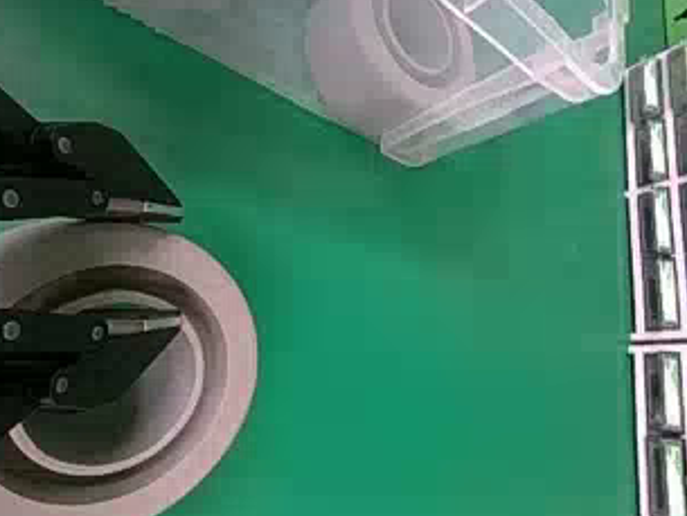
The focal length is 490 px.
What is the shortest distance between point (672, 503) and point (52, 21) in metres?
0.557

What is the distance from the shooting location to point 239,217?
10.02 inches

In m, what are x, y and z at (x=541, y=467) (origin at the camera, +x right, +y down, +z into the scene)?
(0.153, 0.162, 0.362)

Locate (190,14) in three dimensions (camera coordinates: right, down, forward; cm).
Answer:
(-6.9, -11.0, 22.5)

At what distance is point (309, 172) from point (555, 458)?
0.296 meters

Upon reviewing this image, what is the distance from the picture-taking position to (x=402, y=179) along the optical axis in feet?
1.068

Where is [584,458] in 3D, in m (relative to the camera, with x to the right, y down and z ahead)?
(0.206, 0.172, 0.398)

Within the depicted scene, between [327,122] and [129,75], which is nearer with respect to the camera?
[129,75]

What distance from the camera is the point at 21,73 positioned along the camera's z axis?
0.209 meters

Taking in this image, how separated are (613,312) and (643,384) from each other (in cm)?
7.4

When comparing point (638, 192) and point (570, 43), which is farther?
point (638, 192)

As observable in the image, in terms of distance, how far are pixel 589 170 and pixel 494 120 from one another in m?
0.284

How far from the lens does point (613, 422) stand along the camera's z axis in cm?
43.4

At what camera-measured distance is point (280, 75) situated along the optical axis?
0.851 ft

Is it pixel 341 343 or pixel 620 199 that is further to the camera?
pixel 620 199

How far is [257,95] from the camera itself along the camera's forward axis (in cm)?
27.1

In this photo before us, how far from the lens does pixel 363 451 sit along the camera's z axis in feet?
0.893

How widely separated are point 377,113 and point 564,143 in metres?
0.273

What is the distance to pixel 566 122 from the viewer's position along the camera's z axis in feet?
1.552

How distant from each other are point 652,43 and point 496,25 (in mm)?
627

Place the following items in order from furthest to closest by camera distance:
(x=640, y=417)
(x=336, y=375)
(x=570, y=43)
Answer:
(x=640, y=417) > (x=336, y=375) > (x=570, y=43)

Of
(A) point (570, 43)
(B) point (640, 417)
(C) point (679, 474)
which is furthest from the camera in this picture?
(B) point (640, 417)

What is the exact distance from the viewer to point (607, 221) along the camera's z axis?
0.489m
